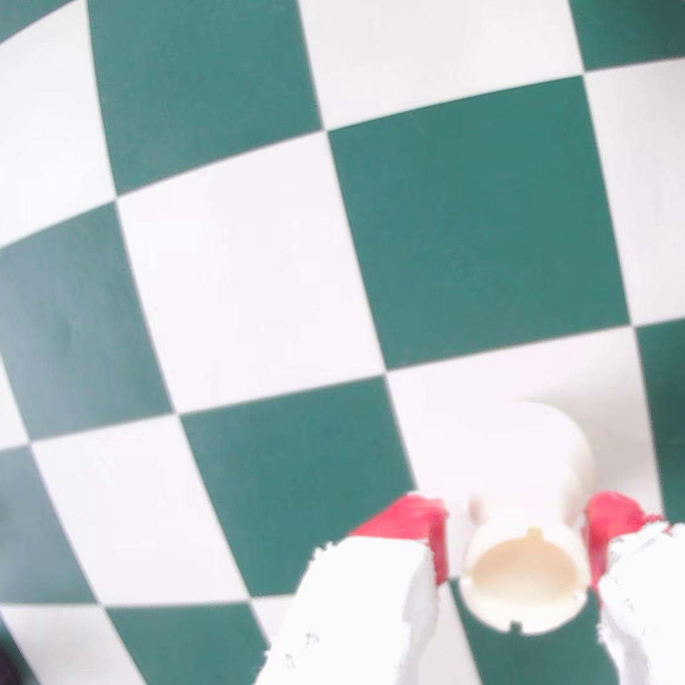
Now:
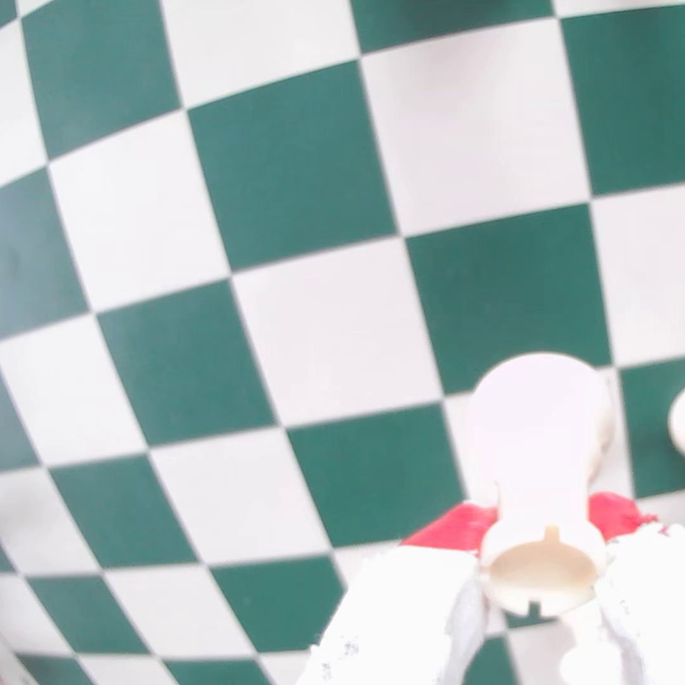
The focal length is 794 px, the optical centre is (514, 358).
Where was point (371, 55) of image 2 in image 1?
[598, 73]
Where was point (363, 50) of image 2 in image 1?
[588, 66]
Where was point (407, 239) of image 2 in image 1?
[638, 330]
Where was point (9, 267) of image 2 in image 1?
[56, 341]
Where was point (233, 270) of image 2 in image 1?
[388, 365]
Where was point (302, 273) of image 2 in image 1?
[490, 373]
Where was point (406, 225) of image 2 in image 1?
[638, 311]
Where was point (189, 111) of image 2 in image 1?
[332, 134]
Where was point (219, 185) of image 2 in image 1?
[374, 244]
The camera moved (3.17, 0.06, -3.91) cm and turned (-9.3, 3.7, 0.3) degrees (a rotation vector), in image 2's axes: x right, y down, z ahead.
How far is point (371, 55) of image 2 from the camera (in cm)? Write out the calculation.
Same point in image 1: (598, 73)
Lens distortion: too large to triangulate
Depth ~ 13.6 cm
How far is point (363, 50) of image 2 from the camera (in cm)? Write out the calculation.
Same point in image 1: (588, 66)
Lens distortion: too large to triangulate
Depth ~ 13.5 cm
